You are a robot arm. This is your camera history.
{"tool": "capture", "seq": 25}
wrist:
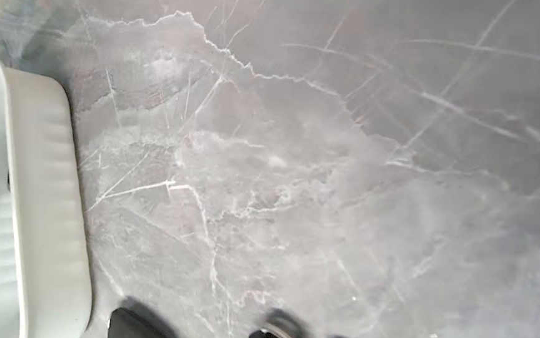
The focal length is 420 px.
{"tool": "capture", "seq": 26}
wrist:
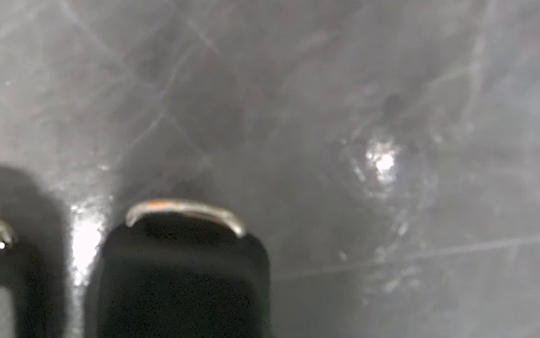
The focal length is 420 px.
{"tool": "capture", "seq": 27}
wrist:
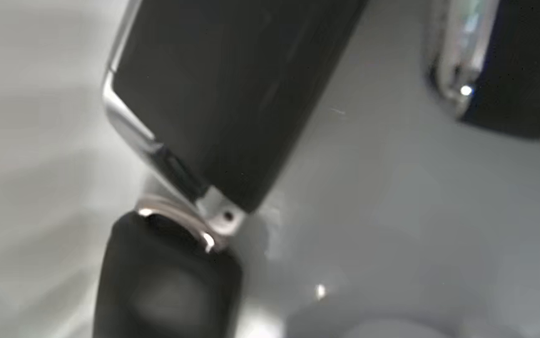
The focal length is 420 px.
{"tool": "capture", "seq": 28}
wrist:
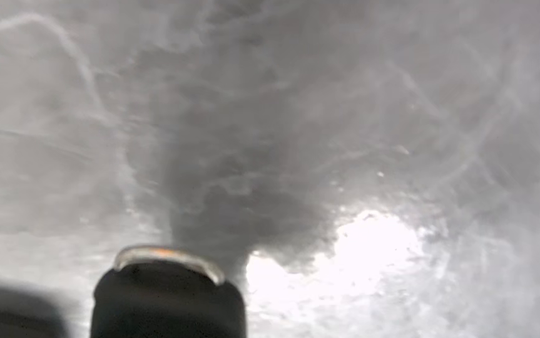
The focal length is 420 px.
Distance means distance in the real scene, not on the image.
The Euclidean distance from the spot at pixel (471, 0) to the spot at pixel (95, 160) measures 0.103 m.
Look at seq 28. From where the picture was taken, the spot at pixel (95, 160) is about 0.117 m away.
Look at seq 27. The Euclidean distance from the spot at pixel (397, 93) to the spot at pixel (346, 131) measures 0.010 m.
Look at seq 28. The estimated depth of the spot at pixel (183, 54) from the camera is 0.111 m.
